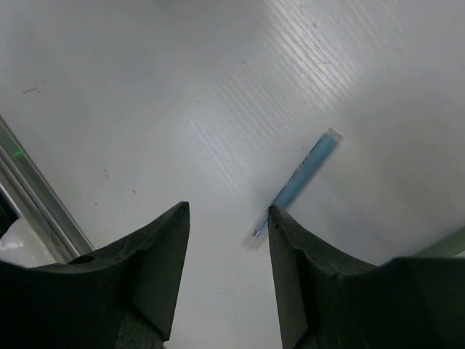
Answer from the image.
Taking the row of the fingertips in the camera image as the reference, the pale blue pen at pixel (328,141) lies above it.
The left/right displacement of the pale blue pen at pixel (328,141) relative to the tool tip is 6.9 cm right.
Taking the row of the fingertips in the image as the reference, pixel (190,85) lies above it.
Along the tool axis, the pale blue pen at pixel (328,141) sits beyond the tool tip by 6.5 cm.
